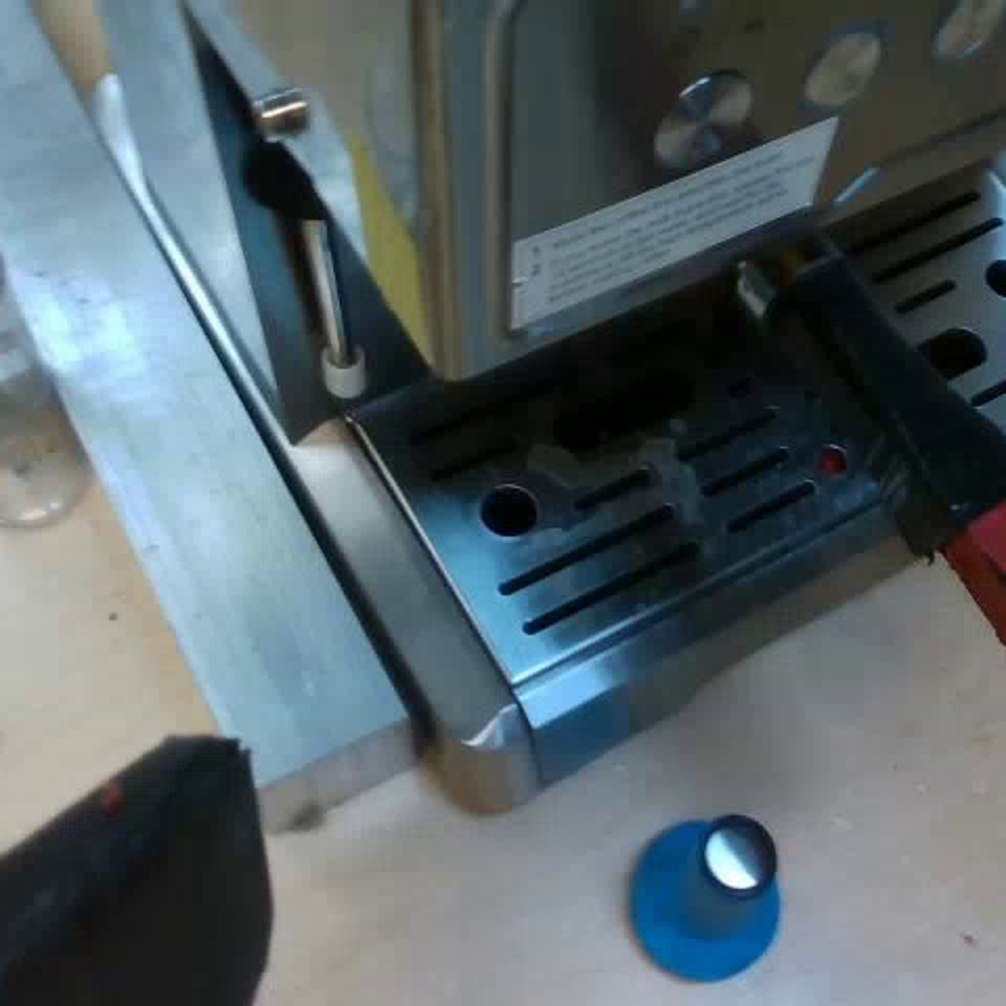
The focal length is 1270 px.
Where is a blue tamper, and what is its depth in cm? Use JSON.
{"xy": [701, 889], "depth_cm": 37.2}
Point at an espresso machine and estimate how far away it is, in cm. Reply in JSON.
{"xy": [719, 409], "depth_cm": 45.5}
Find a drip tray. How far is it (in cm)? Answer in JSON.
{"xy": [604, 491], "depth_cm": 43.3}
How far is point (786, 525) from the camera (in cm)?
43.8
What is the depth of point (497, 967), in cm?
41.2
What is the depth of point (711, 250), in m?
0.255
